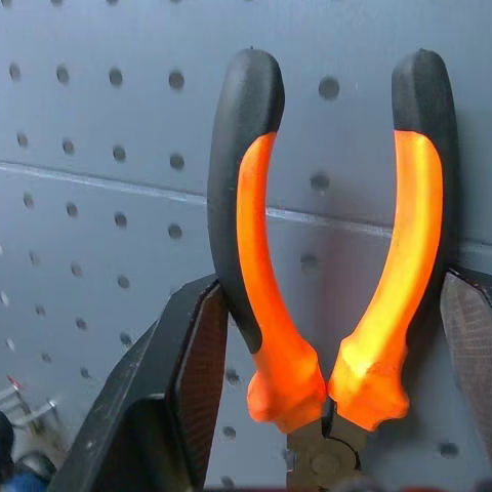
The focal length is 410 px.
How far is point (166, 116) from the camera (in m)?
0.127
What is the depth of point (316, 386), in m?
0.098
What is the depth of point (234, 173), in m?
0.081
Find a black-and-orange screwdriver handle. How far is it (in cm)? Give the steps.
Location: (286, 397)
Endpoints: (232, 62), (284, 431)
Size in pixels = sqrt((284 - 232)^2 + (431 - 62)^2) = 373 px
True size ≈ 8.6 cm
Depth = focal length * true size / size in pixels = 410 * 8.6 / 373 = 9.5 cm
